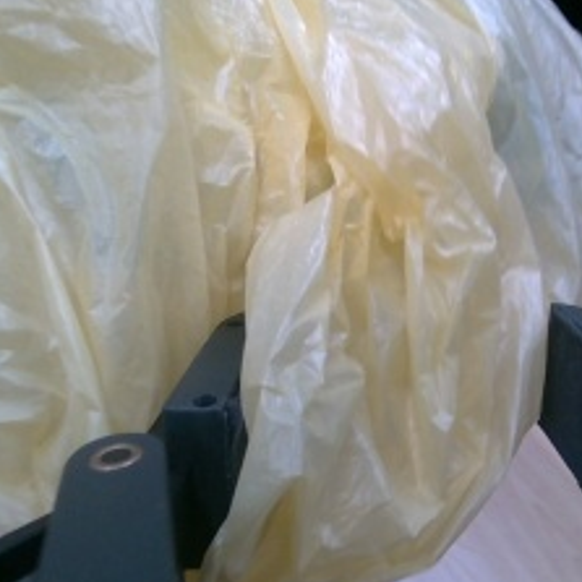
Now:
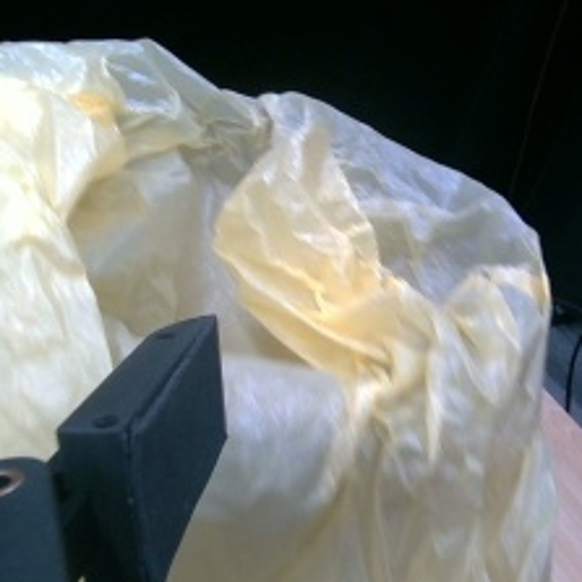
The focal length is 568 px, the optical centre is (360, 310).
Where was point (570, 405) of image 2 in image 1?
hidden
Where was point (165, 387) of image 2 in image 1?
on the gripper
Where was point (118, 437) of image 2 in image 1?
on the gripper
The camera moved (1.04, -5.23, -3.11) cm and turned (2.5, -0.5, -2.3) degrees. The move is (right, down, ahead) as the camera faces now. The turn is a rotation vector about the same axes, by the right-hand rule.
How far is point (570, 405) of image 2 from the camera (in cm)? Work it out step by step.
In image 1: hidden, so can't triangulate
Depth by eye ≈ 154.2 cm
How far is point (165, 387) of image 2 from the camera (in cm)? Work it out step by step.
In image 1: it moves with the camera, so can't triangulate
Depth by eye ≈ 7.5 cm
